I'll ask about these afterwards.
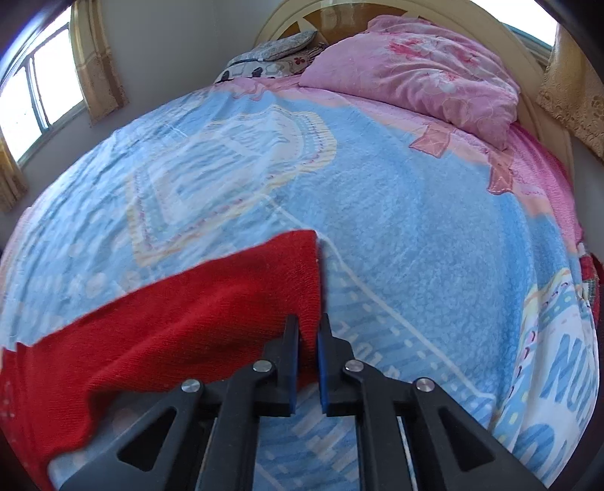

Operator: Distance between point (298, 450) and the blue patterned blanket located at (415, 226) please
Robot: About 7.0 inches.
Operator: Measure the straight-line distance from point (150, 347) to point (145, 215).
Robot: About 7.3 inches.
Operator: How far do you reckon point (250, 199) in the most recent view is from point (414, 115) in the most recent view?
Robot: About 14.2 inches.
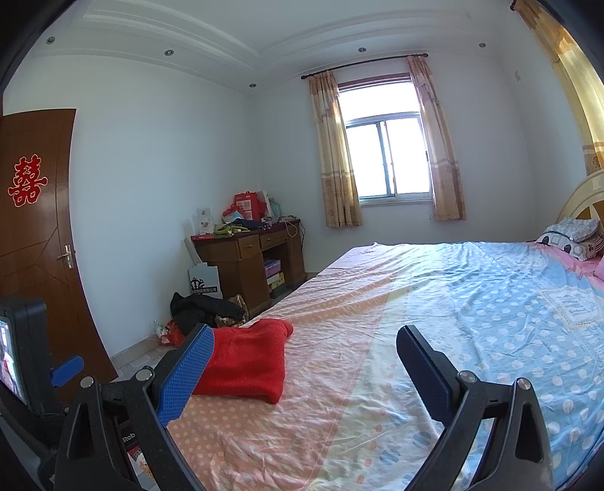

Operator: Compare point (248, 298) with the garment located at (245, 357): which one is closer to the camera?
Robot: The garment located at (245, 357).
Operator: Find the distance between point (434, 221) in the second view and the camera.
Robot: About 83.3 inches.
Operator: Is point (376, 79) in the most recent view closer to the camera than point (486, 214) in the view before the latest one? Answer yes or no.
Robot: No.
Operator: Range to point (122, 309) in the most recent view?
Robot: About 54.0 inches.
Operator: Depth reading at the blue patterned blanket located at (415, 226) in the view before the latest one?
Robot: About 6.9 inches.
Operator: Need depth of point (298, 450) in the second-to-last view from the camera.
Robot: About 3.6 inches.
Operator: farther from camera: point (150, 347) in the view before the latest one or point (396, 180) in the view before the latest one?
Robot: Point (396, 180) in the view before the latest one.
